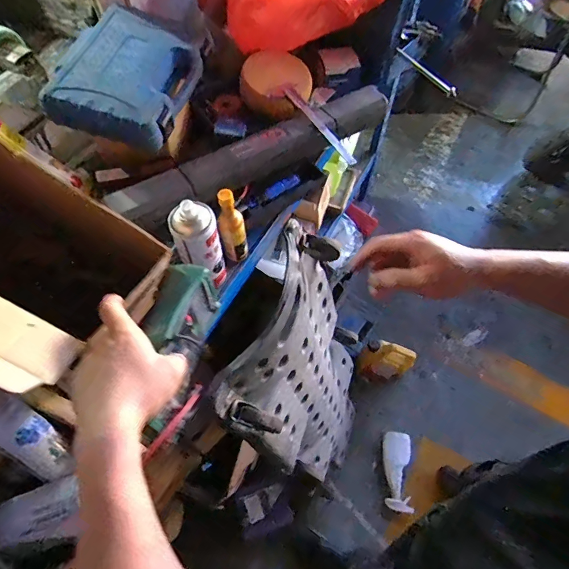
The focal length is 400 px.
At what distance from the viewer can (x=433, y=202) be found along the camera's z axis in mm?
2062

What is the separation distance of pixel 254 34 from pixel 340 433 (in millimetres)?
1115

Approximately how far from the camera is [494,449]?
136.0 cm

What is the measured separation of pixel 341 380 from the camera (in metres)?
1.216

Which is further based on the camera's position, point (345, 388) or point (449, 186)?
point (449, 186)

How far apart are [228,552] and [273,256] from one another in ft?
2.980

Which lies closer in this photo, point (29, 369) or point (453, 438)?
point (29, 369)

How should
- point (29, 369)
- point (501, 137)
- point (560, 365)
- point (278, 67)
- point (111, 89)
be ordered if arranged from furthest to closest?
point (501, 137)
point (560, 365)
point (278, 67)
point (111, 89)
point (29, 369)

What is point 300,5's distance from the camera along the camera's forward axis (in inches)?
30.39

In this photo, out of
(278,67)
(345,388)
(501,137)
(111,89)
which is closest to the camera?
(111,89)

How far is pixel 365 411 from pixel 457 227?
1145mm

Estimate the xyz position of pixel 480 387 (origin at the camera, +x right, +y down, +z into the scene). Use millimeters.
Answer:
(758, 399, 1565)

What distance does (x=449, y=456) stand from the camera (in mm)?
1372

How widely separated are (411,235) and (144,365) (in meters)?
0.309

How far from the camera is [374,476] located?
1375 millimetres

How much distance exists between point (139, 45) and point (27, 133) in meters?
0.252

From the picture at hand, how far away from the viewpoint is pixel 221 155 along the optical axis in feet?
2.378

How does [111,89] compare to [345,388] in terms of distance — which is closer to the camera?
[111,89]

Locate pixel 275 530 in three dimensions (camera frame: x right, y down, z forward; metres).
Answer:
(-0.030, 0.774, 1.272)

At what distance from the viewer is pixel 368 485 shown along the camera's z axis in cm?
136.3

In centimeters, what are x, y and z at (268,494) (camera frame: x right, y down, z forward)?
(-5.2, 67.1, 129.5)

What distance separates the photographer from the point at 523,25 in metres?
2.124

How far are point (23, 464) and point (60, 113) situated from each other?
1.659 ft
